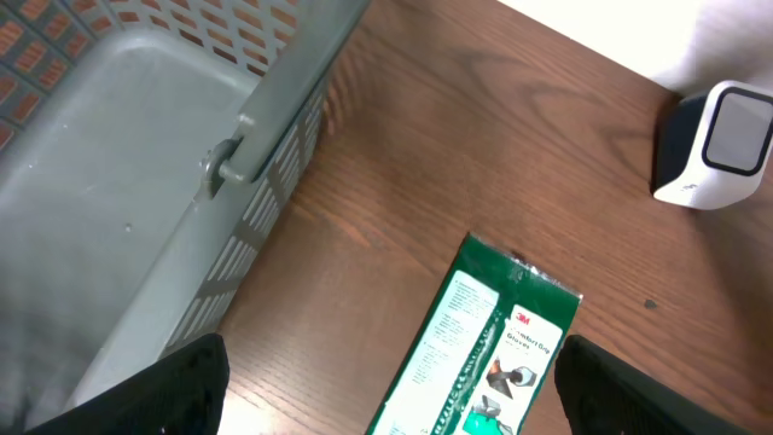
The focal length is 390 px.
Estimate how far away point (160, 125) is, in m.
0.376
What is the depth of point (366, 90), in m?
0.443
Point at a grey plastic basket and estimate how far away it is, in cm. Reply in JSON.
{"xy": [143, 201], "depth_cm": 36.1}
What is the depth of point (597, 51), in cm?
50.0
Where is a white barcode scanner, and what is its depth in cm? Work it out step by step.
Position in the image: (718, 126)
Edges: (704, 209), (724, 82)
Size in pixels = sqrt((724 - 704)^2 + (209 - 82)^2) = 129 px
Real size ≈ 14.1 cm
Depth = focal length * real size / size in pixels = 390 * 14.1 / 129 = 42.6 cm
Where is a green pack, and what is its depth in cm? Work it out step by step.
Position in the image: (465, 386)
Edges: (418, 333), (536, 393)
Size in pixels = sqrt((536 - 418)^2 + (393 - 333)^2) = 132 px
Real size ≈ 13.5 cm
Depth = focal length * real size / size in pixels = 390 * 13.5 / 132 = 39.9 cm
